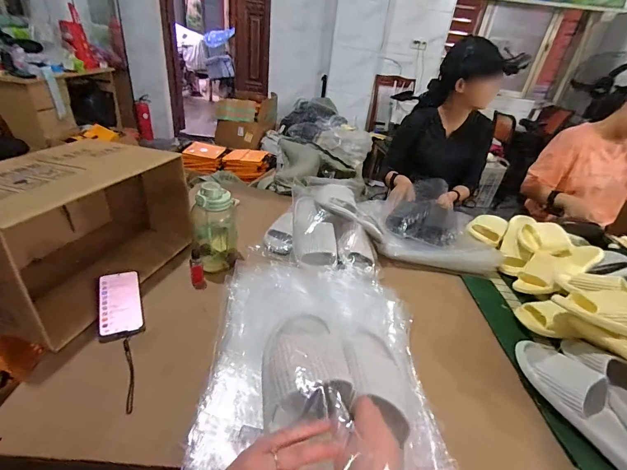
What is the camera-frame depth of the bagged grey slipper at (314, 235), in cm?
87.8
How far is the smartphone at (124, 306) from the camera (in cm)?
65.3
